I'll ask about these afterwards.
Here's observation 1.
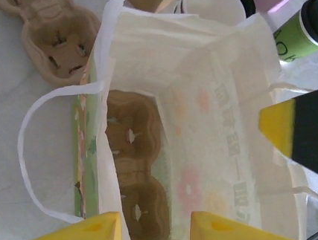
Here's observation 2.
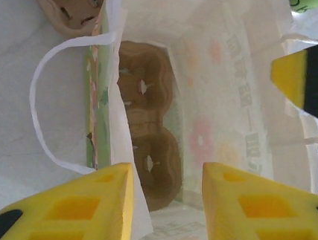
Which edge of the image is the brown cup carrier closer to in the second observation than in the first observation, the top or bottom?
top
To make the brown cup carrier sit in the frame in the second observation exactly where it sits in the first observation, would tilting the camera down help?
no
